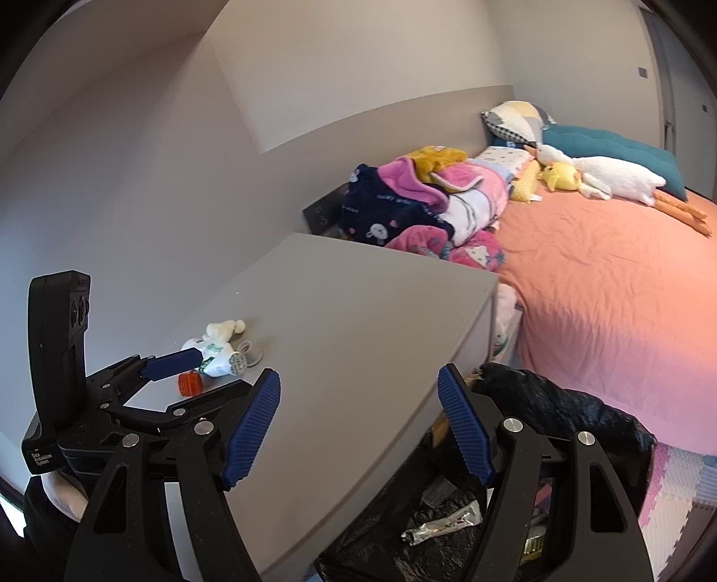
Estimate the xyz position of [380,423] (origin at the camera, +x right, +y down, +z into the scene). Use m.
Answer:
(0.021, 0.121, 0.254)

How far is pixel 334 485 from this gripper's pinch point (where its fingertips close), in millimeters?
163

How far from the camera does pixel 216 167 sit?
1.548 ft

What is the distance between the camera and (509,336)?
0.624m

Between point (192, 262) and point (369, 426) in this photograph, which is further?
point (192, 262)

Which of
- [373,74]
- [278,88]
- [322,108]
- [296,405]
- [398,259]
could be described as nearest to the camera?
[296,405]

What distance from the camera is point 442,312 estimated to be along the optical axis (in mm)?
334

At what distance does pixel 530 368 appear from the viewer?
746mm

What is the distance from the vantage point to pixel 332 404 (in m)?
0.286

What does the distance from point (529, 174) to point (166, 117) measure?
1405 mm

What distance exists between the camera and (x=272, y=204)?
596mm

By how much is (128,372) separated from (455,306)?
0.350 meters

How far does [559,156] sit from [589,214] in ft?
1.481

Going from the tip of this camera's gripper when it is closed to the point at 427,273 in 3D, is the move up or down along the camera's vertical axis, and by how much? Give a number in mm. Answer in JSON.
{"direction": "up", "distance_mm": 77}

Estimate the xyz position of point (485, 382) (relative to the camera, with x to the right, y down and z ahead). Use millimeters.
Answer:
(180, 115, 352)

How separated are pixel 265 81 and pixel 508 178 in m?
1.005

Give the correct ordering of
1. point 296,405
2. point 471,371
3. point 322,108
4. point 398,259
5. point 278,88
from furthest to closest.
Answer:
point 322,108 → point 278,88 → point 398,259 → point 471,371 → point 296,405

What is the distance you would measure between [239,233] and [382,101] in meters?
0.627

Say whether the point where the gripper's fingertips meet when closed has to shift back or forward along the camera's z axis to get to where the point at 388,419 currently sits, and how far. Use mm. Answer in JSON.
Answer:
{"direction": "forward", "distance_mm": 125}

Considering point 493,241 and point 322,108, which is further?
point 493,241

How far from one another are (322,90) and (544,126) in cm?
154.5

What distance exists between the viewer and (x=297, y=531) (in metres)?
0.186

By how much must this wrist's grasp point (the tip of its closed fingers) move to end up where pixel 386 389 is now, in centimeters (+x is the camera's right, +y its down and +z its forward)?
(2.7, 5.6, 15.2)

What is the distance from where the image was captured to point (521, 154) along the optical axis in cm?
114.4

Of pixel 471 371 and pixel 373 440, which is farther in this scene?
pixel 471 371

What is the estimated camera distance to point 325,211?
2.292 feet

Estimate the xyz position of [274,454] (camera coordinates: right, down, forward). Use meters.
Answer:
(-0.092, 0.165, 0.256)
